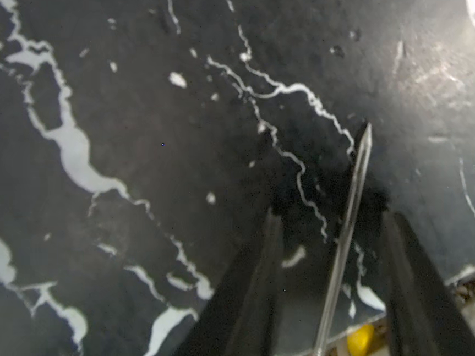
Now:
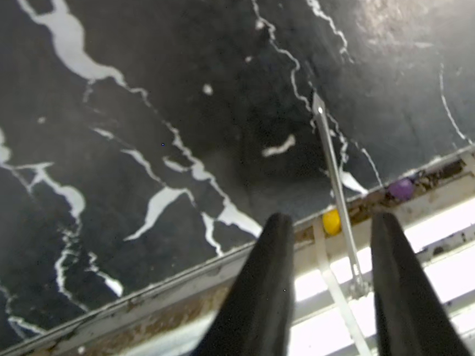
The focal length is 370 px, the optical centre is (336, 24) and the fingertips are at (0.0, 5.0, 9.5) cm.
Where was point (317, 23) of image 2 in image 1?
[320, 123]
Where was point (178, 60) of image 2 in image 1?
[180, 169]
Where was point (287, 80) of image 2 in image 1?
[293, 185]
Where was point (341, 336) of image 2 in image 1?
out of view
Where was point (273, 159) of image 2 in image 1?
[284, 274]
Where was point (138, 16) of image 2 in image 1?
[141, 126]
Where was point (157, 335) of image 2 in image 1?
out of view
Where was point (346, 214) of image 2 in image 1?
[373, 336]
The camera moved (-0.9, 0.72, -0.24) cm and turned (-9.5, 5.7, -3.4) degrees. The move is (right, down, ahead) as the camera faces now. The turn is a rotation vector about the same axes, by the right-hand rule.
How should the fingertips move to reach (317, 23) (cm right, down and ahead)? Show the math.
Same point in image 1: (320, 123)
Lens distortion: small
Corrected for the turn = (320, 123) rotated by (9.5, -5.7, 3.4) degrees = (280, 58)
Parallax in x = 280 - 317 = -37 px
Pixels from centre = 280 - 336 = -56 px
Depth = (focal length · move right - pixels from centre · move ahead) / parallax = (370 · (-0.9) - (-56) · (-0.24)) / (-37) = (-333 - 13.44) / (-37) = -346.44 / (-37) = 9.4 cm
Right of the camera = (x - centre x) · depth / focal length = (317 - 336) · 9.4 / 370 = -0.5 cm
Down from the camera = (y - centre y) · depth / focal length = (23 - 24) · 9.4 / 370 = 0.0 cm
From the fingertips = (right, down, depth) - fingertips = (-0.5, 0.0, 9.4) - (0.0, 5.0, 9.5) = (-0.5, -5.0, -0.1) cm
Would the fingertips close on that exact spot? no
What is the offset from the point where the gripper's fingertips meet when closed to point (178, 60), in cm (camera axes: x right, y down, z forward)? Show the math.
Same point in image 1: (180, 169)
Lens distortion: small
Corrected for the turn = (180, 169) rotated by (9.5, -5.7, 3.4) degrees = (137, 97)
Parallax in x = 137 - 178 = -41 px
Pixels from centre = 137 - 336 = -199 px
Depth = (focal length · move right - pixels from centre · move ahead) / parallax = (370 · (-0.9) - (-199) · (-0.24)) / (-41) = (-333 - 47.76) / (-41) = -380.76 / (-41) = 9.3 cm
Right of the camera = (x - centre x) · depth / focal length = (178 - 336) · 9.3 / 370 = -4.0 cm
Down from the camera = (y - centre y) · depth / focal length = (60 - 24) · 9.3 / 370 = 0.9 cm
From the fingertips = (right, down, depth) - fingertips = (-4.0, 0.9, 9.3) - (0.0, 5.0, 9.5) = (-4.0, -4.1, -0.2) cm
Would the fingertips close on that exact spot? no
